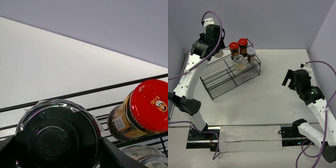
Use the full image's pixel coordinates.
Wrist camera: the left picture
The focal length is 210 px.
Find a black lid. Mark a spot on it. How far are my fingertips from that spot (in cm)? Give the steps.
Where the fingertips would meet: pixel (58, 139), depth ≈ 14.9 cm
Black lid: pixel (57, 144), depth ≈ 13.1 cm
Forward = object depth - fingertip depth = 13.1 - 14.9 = -1.8 cm
Right of the fingertips ≈ 0.1 cm
Down from the fingertips ≈ 0.1 cm
Straight-line distance = √(forward² + right² + down²) = √((-1.8)² + 0.1² + 0.1²) = 1.8 cm
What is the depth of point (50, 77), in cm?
54.3
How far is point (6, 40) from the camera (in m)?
0.561
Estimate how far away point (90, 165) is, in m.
0.134
